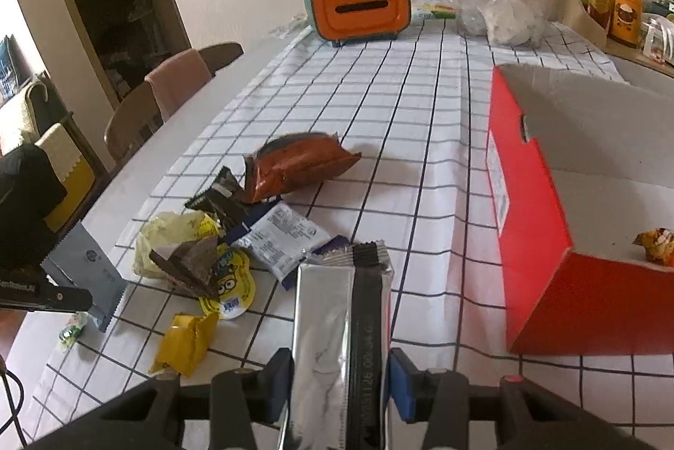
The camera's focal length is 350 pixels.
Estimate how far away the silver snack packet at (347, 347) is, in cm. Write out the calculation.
Actual size ≈ 3.2 cm
Endpoints: (293, 345), (388, 349)
Apparent size = √((388 - 293)² + (349 - 345)²) = 95 px
Distance = focal length · actual size / apparent size = 350 · 3.2 / 95 = 11.8 cm
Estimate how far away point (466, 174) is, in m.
0.315
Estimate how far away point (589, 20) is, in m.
0.502
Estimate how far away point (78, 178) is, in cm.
144.8
